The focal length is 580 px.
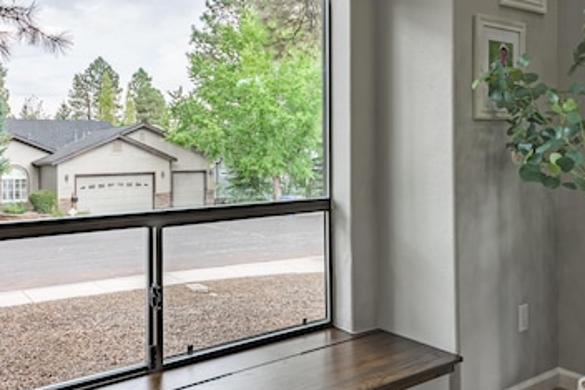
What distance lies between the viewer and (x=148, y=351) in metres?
2.14

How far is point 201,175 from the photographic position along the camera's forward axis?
2.27 metres

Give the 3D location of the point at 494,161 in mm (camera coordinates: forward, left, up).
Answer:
(2540, -841, 143)

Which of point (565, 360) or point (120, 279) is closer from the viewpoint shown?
point (120, 279)

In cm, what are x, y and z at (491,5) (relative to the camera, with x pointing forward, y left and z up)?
(248, -82, 79)

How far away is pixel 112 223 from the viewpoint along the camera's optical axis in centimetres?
203

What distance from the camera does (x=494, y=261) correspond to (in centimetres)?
256

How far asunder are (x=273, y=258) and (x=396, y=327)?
635 mm

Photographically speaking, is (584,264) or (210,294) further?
(584,264)

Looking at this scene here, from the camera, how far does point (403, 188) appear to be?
2.59m

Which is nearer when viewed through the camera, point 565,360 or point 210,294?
point 210,294

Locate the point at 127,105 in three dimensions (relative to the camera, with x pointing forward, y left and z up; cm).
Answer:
(207, 61, 33)

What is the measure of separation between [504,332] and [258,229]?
3.76 ft

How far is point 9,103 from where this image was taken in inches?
70.6

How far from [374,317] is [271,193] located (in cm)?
76

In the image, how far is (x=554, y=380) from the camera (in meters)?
2.88

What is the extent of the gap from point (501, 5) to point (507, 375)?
1.59 m

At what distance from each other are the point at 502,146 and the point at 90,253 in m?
1.75

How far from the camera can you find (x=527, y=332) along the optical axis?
9.00ft

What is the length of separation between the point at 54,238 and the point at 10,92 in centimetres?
51

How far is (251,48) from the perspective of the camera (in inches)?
93.7
